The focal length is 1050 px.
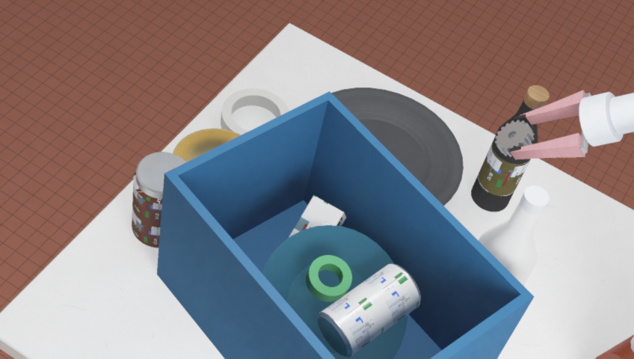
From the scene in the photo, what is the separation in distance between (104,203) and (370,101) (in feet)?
3.60

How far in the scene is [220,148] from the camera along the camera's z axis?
50.85 inches

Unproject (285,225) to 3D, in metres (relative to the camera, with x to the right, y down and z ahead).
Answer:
(-0.044, 0.066, 1.505)

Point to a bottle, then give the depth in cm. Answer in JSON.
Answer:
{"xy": [502, 168], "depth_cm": 151.0}

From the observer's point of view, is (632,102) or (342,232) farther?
(342,232)

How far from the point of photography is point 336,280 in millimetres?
1363

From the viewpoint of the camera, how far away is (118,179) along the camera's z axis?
2.62 meters

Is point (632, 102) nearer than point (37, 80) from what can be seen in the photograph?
Yes

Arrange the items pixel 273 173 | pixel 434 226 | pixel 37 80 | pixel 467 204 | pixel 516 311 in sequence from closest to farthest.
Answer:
pixel 516 311, pixel 434 226, pixel 273 173, pixel 467 204, pixel 37 80

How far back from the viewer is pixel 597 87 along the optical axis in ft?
10.21

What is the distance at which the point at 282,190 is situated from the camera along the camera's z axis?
1.47 metres

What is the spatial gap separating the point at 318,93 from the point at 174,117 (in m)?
1.16

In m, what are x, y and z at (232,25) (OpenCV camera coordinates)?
(-0.245, -0.445, 3.030)

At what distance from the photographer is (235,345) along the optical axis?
4.307 feet

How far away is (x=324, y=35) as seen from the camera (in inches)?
120.65

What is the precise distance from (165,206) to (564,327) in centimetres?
59.1

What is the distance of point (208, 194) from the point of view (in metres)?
1.34

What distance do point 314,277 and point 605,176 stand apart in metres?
1.79
